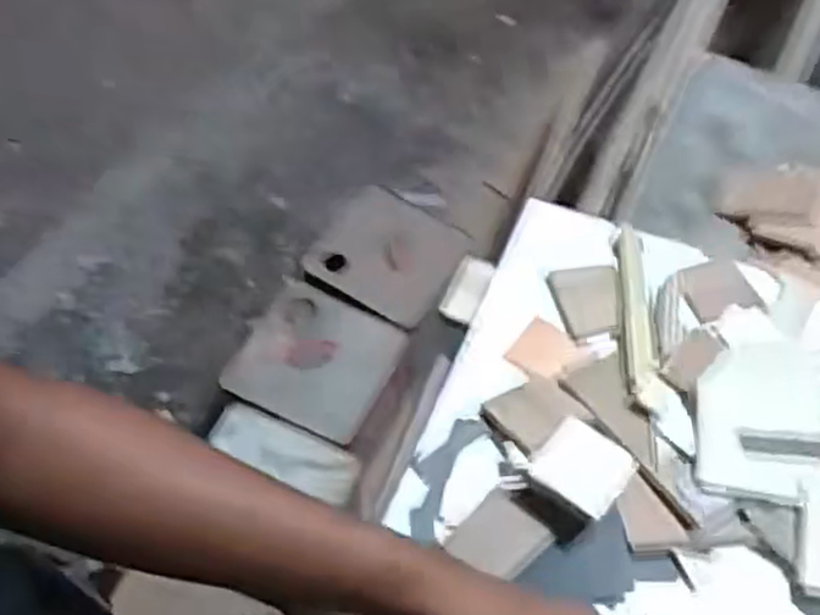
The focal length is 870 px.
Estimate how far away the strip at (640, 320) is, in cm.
74.1
